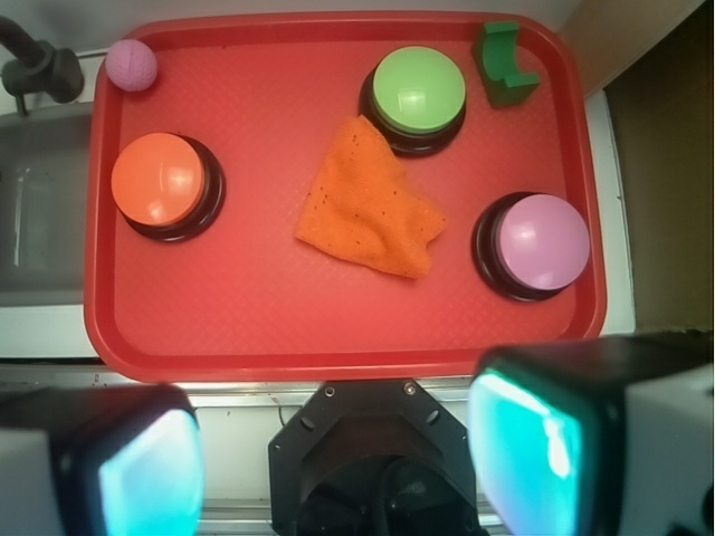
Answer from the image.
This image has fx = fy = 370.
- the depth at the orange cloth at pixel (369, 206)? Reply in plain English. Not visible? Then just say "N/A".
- The z-distance from the camera to the orange cloth at pixel (369, 206) is 274 mm.
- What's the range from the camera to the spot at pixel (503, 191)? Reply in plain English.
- The camera is separated from the spot at pixel (503, 191) by 298 mm.
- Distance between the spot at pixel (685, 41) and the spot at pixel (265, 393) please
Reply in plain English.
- The distance of the spot at pixel (685, 41) from the spot at pixel (265, 393) is about 405 mm.
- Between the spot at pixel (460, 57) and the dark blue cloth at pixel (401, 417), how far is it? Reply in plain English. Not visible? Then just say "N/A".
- N/A
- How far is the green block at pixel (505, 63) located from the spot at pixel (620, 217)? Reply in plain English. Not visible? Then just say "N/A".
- Taking depth into account, the green block at pixel (505, 63) and the spot at pixel (620, 217) are 163 mm apart.
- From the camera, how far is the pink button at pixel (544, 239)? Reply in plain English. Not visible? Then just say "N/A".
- The camera is separated from the pink button at pixel (544, 239) by 258 mm.
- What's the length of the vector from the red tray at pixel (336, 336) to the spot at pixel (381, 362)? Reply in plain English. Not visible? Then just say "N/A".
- The straight-line distance between the red tray at pixel (336, 336) and the spot at pixel (381, 362) is 39 mm.
